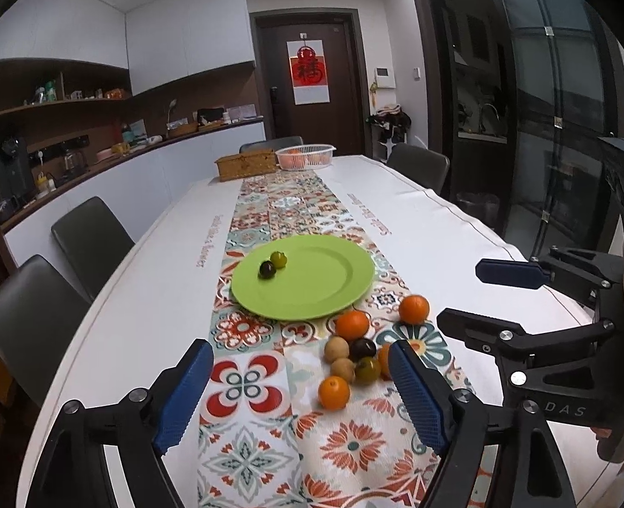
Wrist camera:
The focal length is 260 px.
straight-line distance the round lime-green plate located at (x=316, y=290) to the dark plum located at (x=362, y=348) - 13.6 cm
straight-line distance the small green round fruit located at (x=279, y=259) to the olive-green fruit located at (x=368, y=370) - 24.5 cm
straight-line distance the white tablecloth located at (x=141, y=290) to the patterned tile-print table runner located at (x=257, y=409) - 35.6 cm
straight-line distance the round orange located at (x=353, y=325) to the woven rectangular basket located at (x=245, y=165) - 97.2 cm
